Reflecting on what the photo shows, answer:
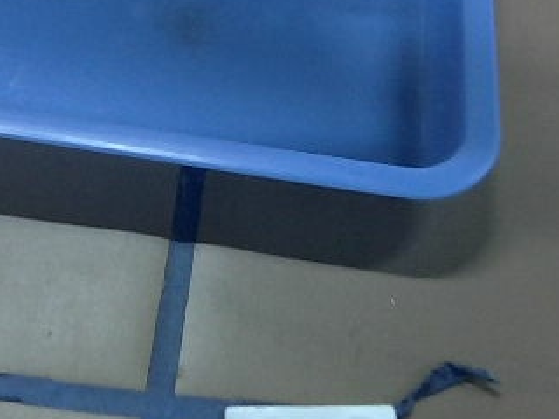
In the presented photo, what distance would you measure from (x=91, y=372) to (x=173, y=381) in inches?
1.14

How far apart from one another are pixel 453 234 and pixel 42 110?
0.588ft

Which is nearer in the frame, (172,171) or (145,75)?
(172,171)

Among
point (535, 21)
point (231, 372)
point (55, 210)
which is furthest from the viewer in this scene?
point (535, 21)

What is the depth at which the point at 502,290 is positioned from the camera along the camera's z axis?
1.043ft

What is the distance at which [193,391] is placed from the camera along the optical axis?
0.281 meters

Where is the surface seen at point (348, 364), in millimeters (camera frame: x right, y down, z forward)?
(25, 56, 293)

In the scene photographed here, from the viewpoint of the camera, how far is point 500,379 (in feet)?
0.972

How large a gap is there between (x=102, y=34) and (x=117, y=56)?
1.6 centimetres

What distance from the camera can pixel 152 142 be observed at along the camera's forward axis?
0.298 m

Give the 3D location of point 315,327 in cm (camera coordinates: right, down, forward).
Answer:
(1.3, 4.4, 30.0)

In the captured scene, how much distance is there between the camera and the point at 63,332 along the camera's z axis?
0.288 meters

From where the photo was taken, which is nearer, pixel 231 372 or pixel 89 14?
pixel 231 372

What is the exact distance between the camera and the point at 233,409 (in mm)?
153

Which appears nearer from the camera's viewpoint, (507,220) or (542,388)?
(542,388)

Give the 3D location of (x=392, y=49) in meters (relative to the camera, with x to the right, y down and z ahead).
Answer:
(0.053, -0.075, 0.388)

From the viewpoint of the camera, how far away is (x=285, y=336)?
0.296 m

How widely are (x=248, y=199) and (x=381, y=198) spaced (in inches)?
2.17

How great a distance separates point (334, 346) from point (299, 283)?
0.028 meters

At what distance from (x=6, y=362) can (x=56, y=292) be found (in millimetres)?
32

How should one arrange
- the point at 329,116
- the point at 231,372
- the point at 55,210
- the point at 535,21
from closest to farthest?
the point at 231,372
the point at 55,210
the point at 329,116
the point at 535,21

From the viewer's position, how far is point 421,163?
0.346 m

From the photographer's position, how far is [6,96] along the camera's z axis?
34.7 centimetres
